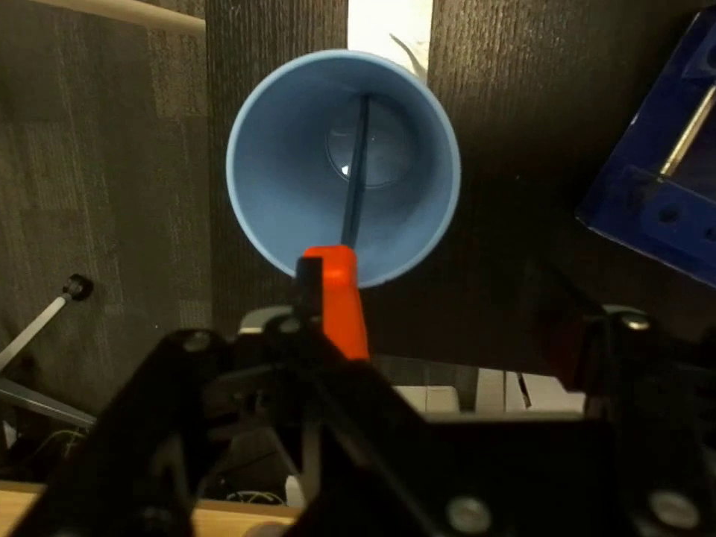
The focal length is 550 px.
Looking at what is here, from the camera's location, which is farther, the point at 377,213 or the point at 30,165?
the point at 30,165

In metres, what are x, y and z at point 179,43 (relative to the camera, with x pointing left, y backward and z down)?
(0.397, -1.204, -0.500)

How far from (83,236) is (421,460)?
1485 millimetres

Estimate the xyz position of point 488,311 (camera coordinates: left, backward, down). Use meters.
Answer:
(-0.088, -0.372, 0.029)

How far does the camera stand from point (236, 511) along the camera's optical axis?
76.5 centimetres

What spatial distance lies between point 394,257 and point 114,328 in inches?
54.43

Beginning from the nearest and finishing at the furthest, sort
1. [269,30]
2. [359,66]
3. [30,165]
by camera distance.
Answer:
[359,66] < [269,30] < [30,165]

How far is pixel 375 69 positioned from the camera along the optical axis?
216 mm

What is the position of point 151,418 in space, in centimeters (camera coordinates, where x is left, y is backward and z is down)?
(3.4, -9.0, 2.5)

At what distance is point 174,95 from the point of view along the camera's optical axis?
1.24 meters

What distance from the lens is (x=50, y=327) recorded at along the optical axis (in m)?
1.46

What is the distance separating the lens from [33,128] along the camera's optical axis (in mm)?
1318

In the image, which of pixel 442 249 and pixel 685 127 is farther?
pixel 442 249

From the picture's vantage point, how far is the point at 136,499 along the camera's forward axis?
0.07 m

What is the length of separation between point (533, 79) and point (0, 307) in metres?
1.59

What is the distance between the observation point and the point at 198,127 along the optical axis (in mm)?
1251

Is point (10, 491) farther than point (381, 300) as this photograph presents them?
Yes

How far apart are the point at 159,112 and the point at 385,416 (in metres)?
1.32

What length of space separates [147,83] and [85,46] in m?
0.17

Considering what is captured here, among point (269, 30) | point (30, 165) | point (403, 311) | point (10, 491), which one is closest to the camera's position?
point (269, 30)

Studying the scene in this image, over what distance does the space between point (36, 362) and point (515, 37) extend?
158.4cm

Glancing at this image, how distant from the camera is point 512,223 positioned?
35.5cm

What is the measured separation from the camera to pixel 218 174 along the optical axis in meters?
0.38
